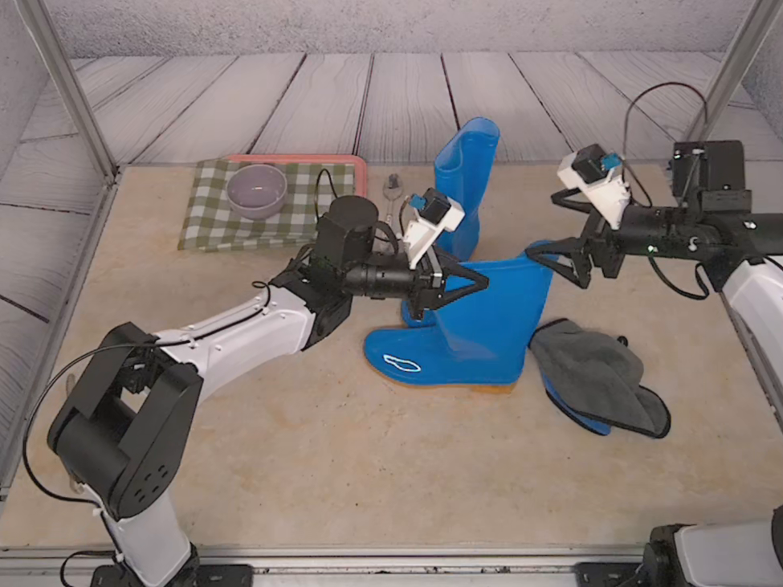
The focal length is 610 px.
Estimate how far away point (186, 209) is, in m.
1.16
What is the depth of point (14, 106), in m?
0.96
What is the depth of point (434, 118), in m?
1.19
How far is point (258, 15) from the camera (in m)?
1.02
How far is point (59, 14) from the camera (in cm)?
101.2
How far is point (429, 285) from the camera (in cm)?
69.7
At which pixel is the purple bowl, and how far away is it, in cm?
(252, 192), 114.2 cm
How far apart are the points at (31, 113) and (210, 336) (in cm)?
67.9
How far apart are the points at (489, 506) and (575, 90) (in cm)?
74.1
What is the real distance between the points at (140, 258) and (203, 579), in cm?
54.4
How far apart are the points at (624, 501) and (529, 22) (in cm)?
74.7
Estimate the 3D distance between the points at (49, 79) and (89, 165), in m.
0.21
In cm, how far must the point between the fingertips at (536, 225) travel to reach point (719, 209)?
20.8
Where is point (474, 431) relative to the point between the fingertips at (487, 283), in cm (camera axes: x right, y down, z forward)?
0.7, 23.0, 12.7
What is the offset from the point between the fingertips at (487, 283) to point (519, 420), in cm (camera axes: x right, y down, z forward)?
7.6, 21.9, 14.2
